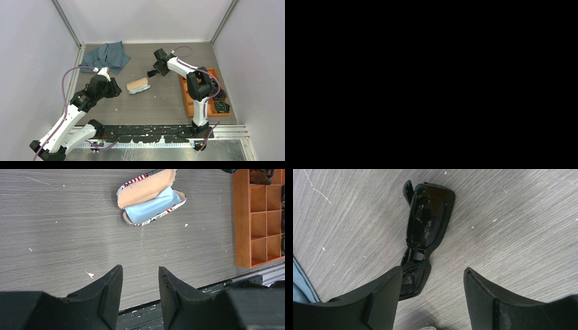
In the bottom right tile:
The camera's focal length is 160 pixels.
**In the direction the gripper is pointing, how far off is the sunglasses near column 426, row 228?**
3.1 centimetres

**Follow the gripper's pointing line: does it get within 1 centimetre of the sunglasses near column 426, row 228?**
no

